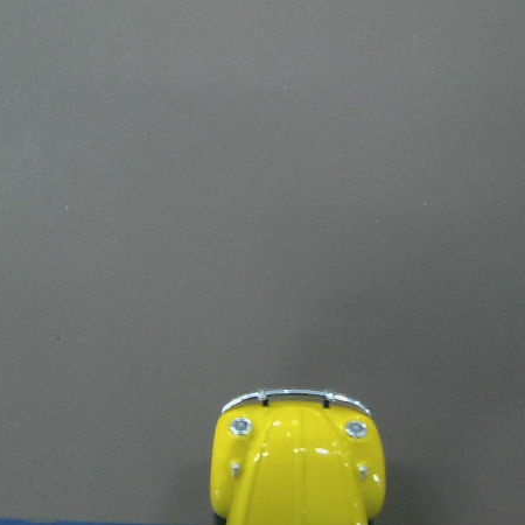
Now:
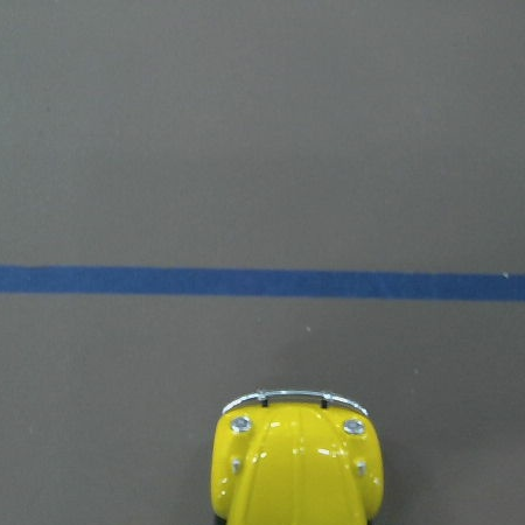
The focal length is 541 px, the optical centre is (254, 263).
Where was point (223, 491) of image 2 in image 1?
moved
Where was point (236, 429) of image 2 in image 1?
moved
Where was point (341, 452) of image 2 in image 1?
moved
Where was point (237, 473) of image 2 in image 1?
moved
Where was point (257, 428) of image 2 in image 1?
moved
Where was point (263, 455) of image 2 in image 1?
moved
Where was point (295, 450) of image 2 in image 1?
moved
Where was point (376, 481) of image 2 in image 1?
moved
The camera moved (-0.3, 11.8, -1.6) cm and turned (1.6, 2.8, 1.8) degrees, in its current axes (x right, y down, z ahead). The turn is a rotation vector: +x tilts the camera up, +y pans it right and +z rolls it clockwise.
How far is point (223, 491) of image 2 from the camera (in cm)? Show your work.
In image 1: it moved, so can't triangulate
Depth by eye ≈ 14.5 cm
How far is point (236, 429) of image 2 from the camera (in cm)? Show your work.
In image 1: it moved, so can't triangulate
Depth by eye ≈ 14.8 cm
